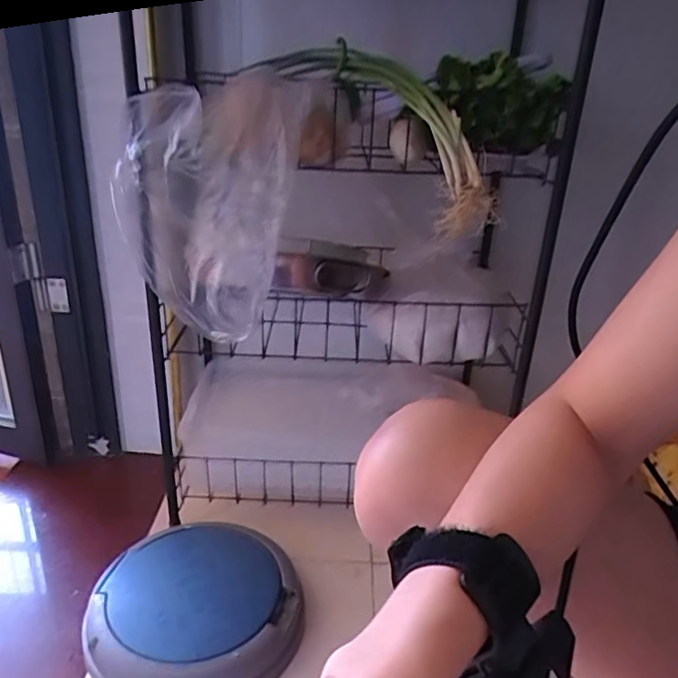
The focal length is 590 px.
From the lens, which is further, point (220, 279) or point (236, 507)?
point (236, 507)

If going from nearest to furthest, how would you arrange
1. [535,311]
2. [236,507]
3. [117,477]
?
1. [535,311]
2. [236,507]
3. [117,477]

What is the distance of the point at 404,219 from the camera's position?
82.9 centimetres

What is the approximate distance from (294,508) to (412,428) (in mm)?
469

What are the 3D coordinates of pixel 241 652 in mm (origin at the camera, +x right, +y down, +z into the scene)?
(-98, 312, 584)

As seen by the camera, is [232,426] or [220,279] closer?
[220,279]

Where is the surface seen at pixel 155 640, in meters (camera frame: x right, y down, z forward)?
(-0.183, 0.299, 0.582)

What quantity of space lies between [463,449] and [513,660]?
12.8 centimetres

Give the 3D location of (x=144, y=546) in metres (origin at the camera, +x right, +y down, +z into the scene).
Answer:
(-0.233, 0.248, 0.701)

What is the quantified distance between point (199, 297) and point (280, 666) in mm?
386

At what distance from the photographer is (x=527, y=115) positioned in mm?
601

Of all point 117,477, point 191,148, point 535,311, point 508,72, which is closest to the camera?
point 191,148

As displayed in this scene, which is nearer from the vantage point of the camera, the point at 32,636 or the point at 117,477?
the point at 32,636

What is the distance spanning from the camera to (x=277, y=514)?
2.596 ft

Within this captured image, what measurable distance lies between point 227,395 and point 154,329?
237mm

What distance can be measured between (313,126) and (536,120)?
230 millimetres

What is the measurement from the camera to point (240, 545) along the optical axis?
712mm

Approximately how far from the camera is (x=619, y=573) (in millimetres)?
353

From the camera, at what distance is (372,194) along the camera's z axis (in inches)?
29.78

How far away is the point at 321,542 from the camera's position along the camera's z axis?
2.526 feet

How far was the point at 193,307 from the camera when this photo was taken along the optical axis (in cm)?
56.7

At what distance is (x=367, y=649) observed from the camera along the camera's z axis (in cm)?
21.8

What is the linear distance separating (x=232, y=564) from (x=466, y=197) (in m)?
0.479
